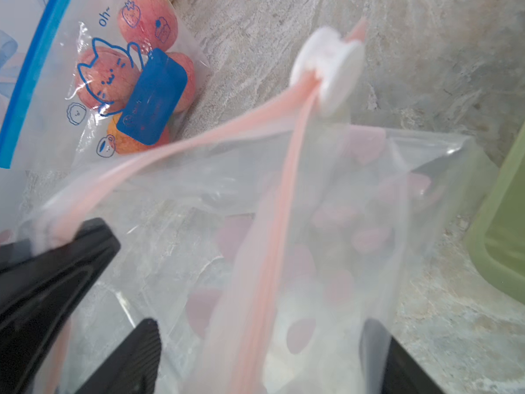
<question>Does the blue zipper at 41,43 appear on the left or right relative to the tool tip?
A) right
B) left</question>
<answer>B</answer>
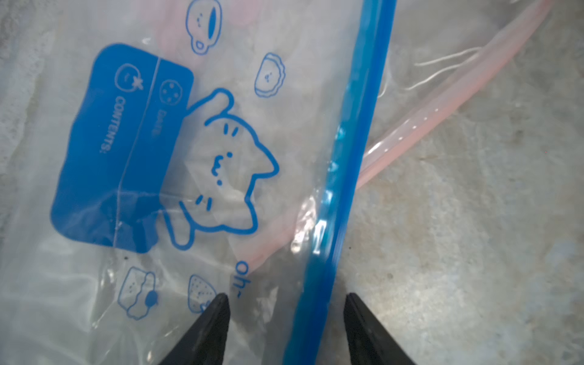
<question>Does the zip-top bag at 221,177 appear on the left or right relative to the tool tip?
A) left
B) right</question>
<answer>A</answer>
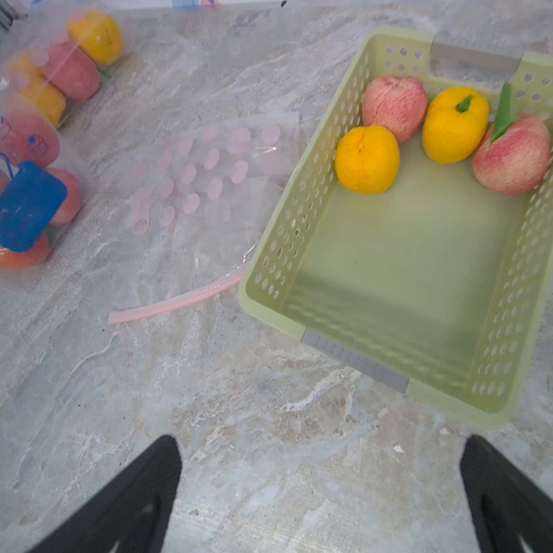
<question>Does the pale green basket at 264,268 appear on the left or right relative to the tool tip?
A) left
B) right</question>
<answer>A</answer>
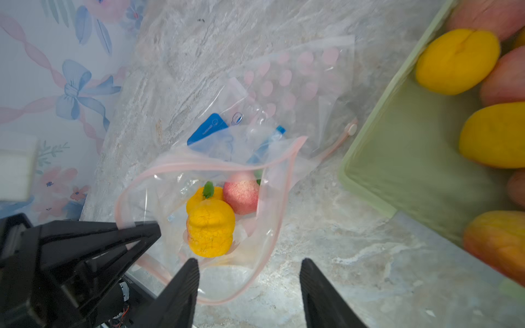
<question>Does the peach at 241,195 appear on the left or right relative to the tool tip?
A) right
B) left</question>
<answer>B</answer>
